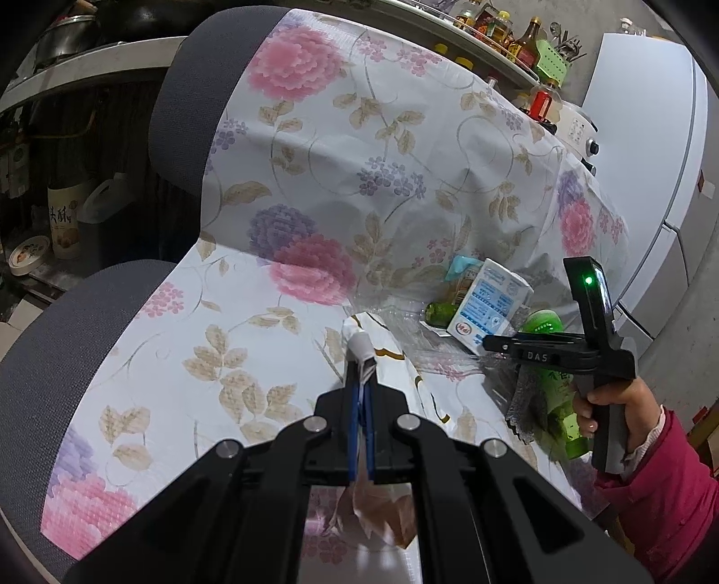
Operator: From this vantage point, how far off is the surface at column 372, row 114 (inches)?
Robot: 9.7 inches
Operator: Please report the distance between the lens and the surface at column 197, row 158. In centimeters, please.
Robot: 23.9 centimeters
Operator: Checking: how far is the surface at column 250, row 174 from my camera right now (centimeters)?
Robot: 25.9 centimeters
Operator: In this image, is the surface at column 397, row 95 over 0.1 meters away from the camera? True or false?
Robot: true
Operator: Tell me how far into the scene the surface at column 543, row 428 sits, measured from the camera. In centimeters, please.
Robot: 25.4 centimeters
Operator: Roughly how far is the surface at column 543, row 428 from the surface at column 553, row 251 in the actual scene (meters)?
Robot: 0.277 meters
